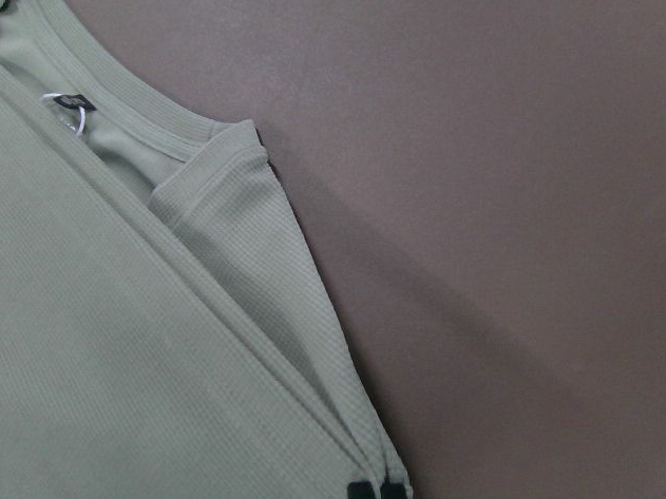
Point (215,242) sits 22.5 cm from the camera.
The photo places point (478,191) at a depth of 21.3 cm.
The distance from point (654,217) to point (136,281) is 22.3 cm.
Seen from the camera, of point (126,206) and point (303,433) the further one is point (126,206).
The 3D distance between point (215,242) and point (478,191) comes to 12.0 cm.
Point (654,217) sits 19.8 cm from the camera.
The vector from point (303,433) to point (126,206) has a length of 13.5 cm.
